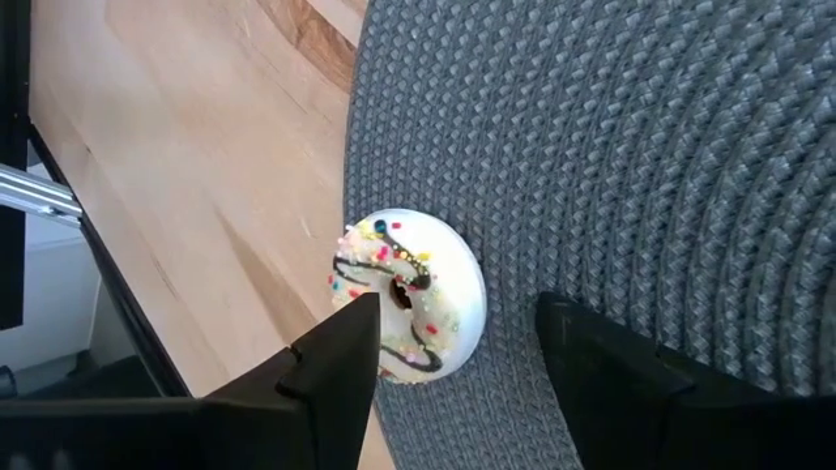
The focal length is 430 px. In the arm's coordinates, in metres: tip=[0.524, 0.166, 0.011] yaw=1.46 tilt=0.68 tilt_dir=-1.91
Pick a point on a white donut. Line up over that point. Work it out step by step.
White donut: pixel (405, 259)
Spot straight below the gripper: (467, 307)
Gap right in the picture ≈ -0.016 m
Gap up in the picture ≈ 0.011 m
Picture right, in the arm's axes = (cos(yaw), sin(yaw)) = (cos(1.46), sin(1.46)) = (0.111, 0.994)
Picture up, in the arm's axes = (-sin(yaw), cos(yaw)) = (-0.994, 0.111)
Move = gap right × picture right + gap up × picture up = -0.016 × (0.111, 0.994) + 0.011 × (-0.994, 0.111) = (-0.013, -0.015) m
Goal = tip + move = (0.524, 0.166) + (-0.013, -0.015) = (0.511, 0.151) m
Distance to move = √((-0.013)² + (-0.015)²) = 0.01985 m
Lined up to begin with (within 0.02 m)? 0.01985 < 0.02, so yes
